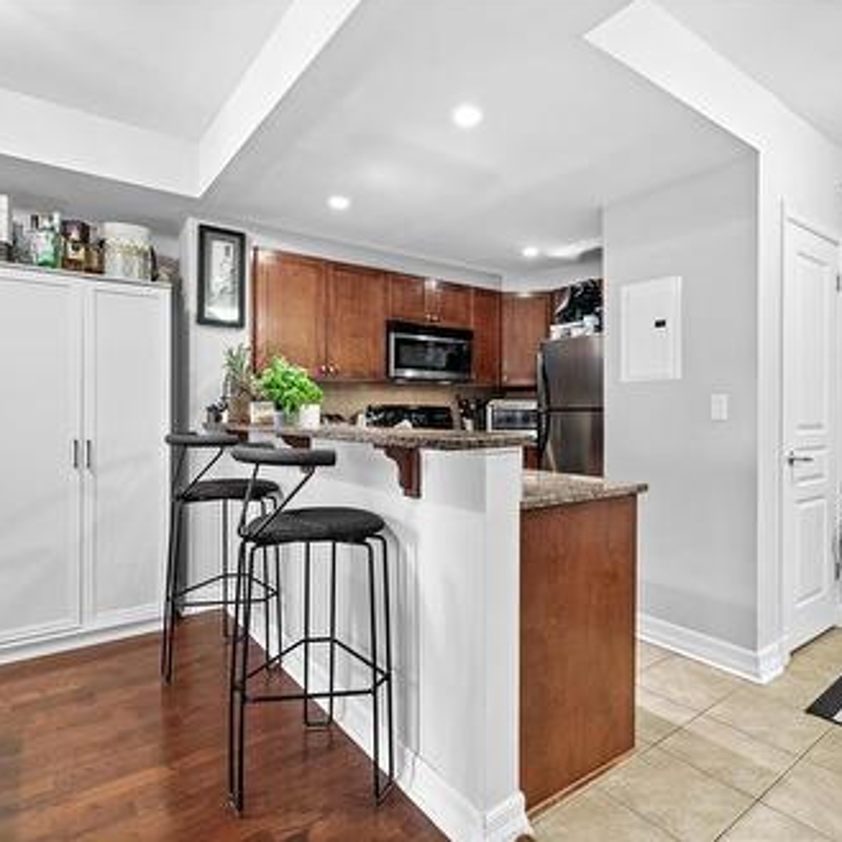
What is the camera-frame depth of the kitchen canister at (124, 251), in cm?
298.8
